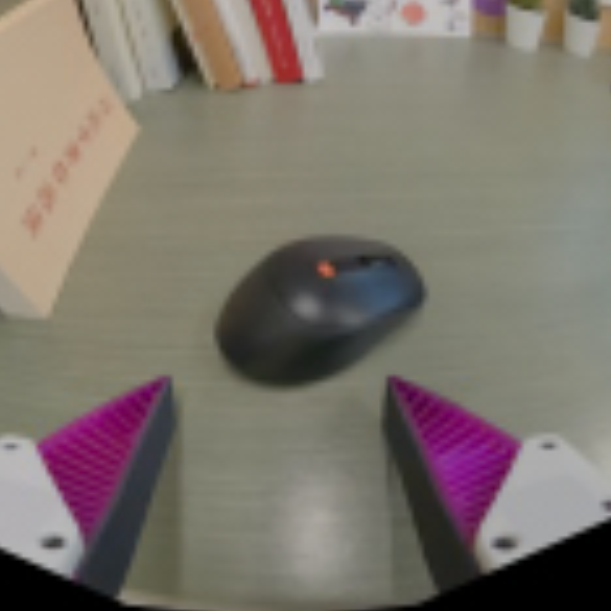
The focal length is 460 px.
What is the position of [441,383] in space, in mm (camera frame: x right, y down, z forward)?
(67, 41, 219)

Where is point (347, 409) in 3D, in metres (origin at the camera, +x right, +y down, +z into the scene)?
(0.020, 0.050, 0.213)

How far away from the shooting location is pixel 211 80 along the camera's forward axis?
0.41 m

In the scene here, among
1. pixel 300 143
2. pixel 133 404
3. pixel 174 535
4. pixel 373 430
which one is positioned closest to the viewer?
pixel 133 404

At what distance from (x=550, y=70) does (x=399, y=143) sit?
29.4 cm

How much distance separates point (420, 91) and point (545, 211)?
194 mm

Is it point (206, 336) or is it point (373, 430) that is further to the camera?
point (206, 336)

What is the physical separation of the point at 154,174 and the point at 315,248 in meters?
0.17

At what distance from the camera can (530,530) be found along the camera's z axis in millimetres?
75

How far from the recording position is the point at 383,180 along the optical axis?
1.043 feet

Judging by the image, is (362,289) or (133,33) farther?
(133,33)

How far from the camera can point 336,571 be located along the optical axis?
165mm

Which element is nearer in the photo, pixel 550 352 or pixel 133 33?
pixel 550 352

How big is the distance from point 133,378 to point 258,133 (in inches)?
9.26

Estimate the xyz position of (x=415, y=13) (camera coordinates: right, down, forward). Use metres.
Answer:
(0.151, -0.366, 0.489)

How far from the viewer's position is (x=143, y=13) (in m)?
0.34

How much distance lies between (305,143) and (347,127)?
0.04m

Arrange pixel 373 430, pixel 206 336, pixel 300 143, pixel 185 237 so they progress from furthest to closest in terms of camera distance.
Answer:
pixel 300 143 > pixel 185 237 > pixel 206 336 > pixel 373 430

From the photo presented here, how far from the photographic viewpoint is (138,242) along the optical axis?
283 mm

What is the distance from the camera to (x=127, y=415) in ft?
0.44

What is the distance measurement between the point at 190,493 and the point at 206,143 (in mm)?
277

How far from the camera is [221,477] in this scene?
19.2 cm

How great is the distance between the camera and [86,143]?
295mm
